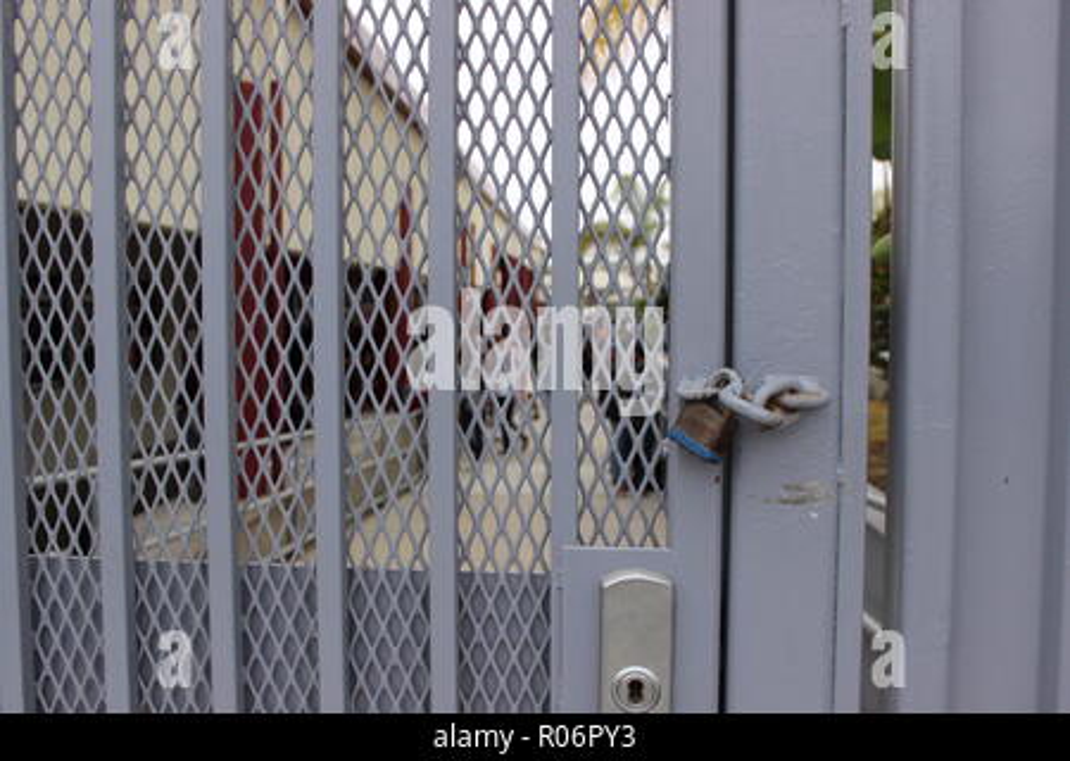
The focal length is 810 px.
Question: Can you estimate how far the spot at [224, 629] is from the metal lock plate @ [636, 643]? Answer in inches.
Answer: 13.0

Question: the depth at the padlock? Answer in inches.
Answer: 23.4

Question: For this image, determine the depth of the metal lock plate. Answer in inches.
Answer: 24.2

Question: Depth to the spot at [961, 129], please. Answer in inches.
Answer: 23.7

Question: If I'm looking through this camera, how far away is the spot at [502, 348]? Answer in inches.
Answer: 25.0

